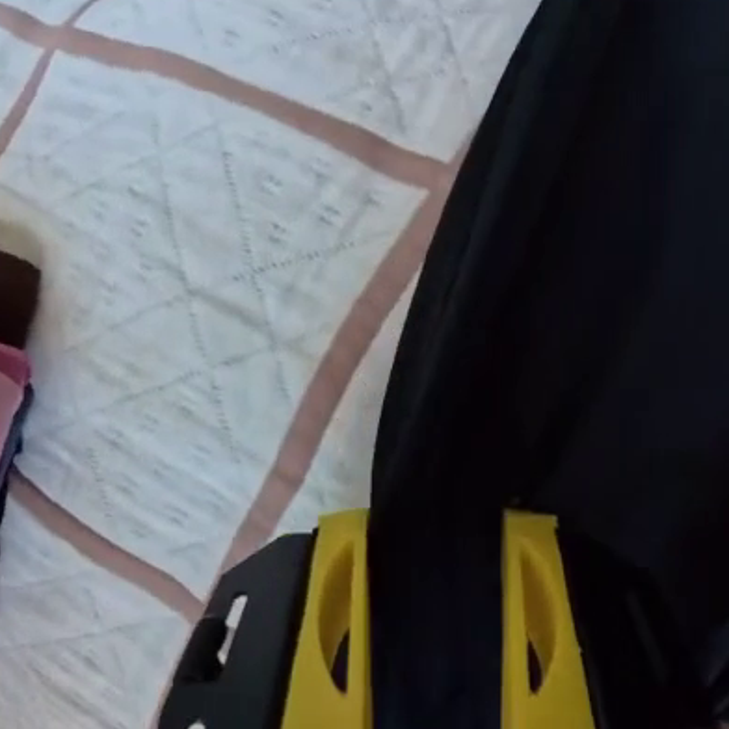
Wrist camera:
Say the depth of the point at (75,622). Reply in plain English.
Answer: The picture puts the point at (75,622) at a depth of 18.1 cm.
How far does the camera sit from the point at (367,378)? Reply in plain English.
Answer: The point at (367,378) appears at a camera distance of 17.0 cm.
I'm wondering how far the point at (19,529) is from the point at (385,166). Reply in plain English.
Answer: The 3D distance between the point at (385,166) and the point at (19,529) comes to 19.9 cm.
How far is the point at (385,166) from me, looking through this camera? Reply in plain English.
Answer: From the lens, the point at (385,166) is about 17.4 cm away.
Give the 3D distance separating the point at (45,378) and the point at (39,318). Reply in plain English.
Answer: The direct distance between the point at (45,378) and the point at (39,318) works out to 2.4 cm.
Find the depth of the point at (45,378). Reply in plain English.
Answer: Relative to the camera, the point at (45,378) sits at a depth of 18.8 cm.
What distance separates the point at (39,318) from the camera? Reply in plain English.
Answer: The distance from the camera to the point at (39,318) comes out to 19.0 cm.
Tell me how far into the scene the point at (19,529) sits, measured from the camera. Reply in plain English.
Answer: Seen from the camera, the point at (19,529) lies at a depth of 18.7 cm.
